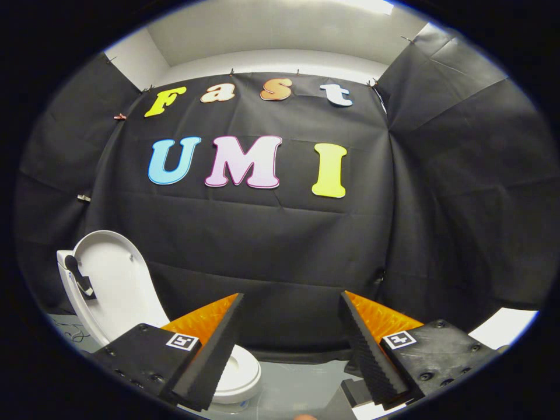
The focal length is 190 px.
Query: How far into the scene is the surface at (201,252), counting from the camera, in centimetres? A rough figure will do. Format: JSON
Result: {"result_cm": 80}
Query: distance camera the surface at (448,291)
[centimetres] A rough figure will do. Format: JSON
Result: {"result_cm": 42}
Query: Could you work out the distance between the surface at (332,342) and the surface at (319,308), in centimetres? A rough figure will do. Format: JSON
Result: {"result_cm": 24}
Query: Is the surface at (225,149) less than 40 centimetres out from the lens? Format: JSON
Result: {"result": false}
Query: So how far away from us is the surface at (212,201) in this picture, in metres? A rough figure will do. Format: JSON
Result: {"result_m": 0.86}
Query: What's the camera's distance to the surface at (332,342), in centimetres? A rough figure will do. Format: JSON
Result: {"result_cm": 68}
